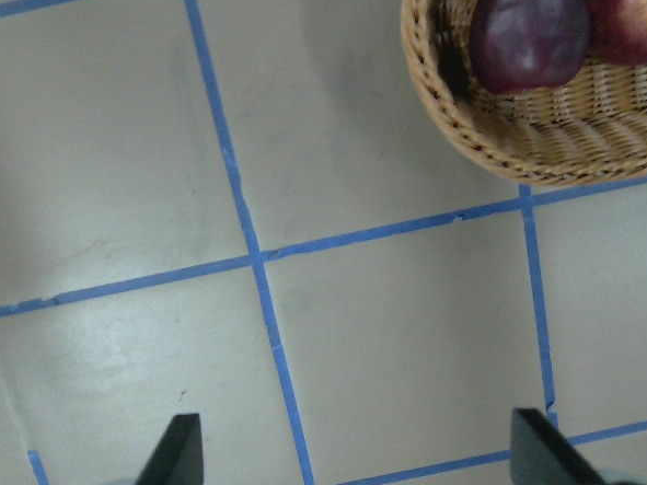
Q: I need to know: is the maroon apple @ (x=530, y=30) over 90 centimetres from the camera?
A: no
Q: How much distance separates the camera from the basket @ (x=489, y=141) in centimeters? Spell it out.
A: thirty-six centimetres
Q: what is distance between the maroon apple @ (x=530, y=30) and the basket @ (x=489, y=141)
(Unit: centimeters) Spell it out.
A: eight centimetres
Q: What depth does the camera see the spot at (x=43, y=60) at in centimeters? Spell it out.
A: forty centimetres
Q: Depth estimate for the spot at (x=348, y=307), please. (Unit: centimeters) Spell it out.
A: forty-five centimetres
Q: What's the camera depth reading for the spot at (x=490, y=140) in centimeters? Spell it out.
A: thirty-six centimetres
Q: Taking 110 centimetres as the threshold, is the spot at (x=311, y=435) beyond it from the camera?
A: no
